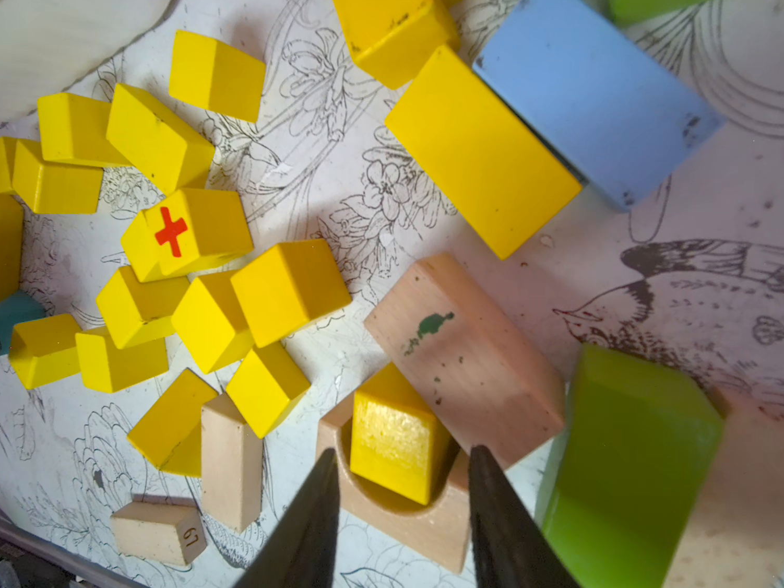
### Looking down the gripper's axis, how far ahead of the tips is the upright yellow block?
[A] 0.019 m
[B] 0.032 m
A

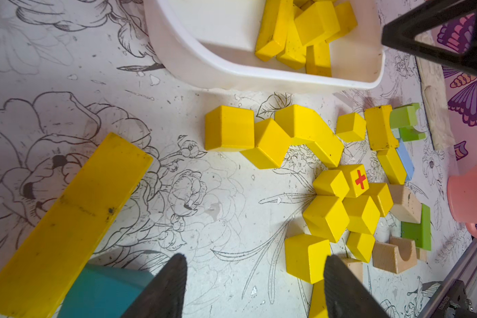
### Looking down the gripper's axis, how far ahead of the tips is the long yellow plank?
0.025 m.

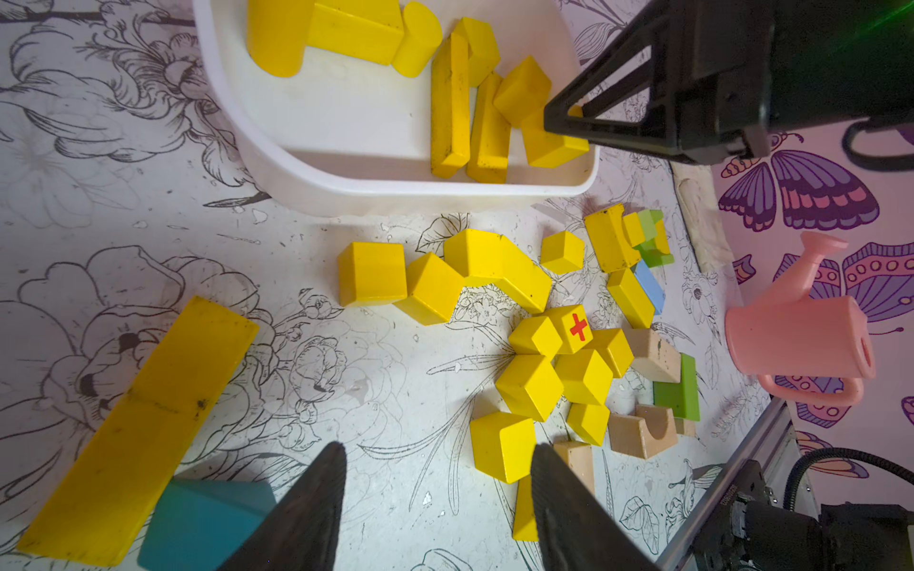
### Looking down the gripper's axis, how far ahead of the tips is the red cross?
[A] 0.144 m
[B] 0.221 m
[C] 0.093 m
A

